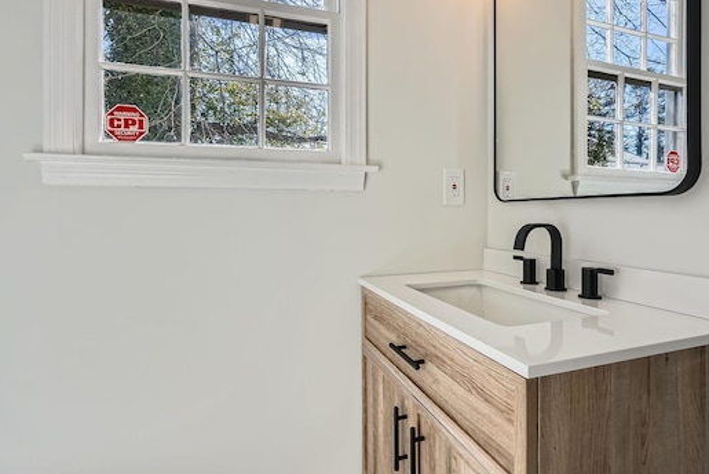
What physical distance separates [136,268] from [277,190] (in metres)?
0.47

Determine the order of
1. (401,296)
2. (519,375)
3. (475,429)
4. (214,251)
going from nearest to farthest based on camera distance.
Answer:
(519,375)
(475,429)
(401,296)
(214,251)

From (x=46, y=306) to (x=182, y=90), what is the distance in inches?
28.8

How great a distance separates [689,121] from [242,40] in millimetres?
1252

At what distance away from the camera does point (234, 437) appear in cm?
137

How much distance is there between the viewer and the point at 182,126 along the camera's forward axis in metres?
1.28

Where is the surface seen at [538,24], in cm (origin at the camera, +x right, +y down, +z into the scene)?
(60, -69, 125)

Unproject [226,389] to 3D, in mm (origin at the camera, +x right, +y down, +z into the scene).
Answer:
(-404, 482, 1358)

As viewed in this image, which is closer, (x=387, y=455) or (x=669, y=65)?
(x=669, y=65)

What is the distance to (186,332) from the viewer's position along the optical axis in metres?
1.32

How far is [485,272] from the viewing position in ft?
4.96

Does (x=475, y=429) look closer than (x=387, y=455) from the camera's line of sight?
Yes

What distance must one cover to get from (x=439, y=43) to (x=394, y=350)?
1.10m

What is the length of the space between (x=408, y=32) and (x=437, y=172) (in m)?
0.51

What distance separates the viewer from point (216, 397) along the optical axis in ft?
4.43

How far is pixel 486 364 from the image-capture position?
0.73 meters

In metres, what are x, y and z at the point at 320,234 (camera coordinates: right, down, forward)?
(-0.11, -0.01, 1.40)

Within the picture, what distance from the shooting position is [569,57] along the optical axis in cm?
114

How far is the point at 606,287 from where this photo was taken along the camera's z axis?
41.5 inches

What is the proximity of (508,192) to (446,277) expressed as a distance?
38 cm

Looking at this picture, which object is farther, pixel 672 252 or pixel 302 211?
pixel 302 211

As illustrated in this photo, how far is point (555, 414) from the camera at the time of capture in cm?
64

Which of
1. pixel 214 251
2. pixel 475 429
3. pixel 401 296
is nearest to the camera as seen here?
pixel 475 429
